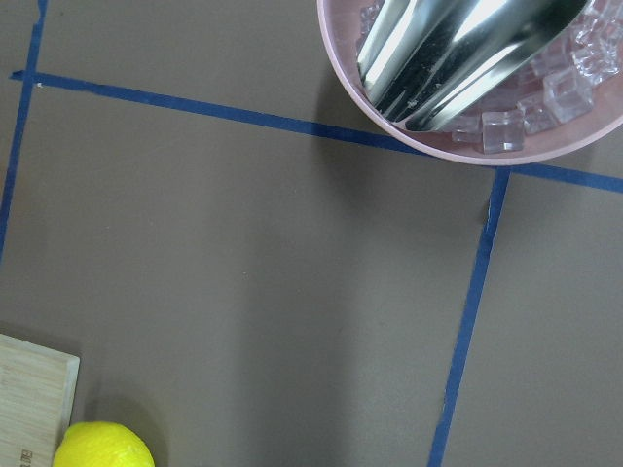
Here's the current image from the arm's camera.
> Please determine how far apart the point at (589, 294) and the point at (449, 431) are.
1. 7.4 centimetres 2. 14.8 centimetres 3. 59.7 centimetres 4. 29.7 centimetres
2
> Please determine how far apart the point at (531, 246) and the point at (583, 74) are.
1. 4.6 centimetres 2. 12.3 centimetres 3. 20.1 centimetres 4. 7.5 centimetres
2
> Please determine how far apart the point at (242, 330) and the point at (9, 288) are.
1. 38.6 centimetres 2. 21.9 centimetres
2
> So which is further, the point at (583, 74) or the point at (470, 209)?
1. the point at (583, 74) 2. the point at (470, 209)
2
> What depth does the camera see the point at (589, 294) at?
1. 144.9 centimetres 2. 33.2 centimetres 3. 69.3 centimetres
2
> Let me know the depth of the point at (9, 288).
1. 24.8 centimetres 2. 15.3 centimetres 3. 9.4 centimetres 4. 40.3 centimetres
4
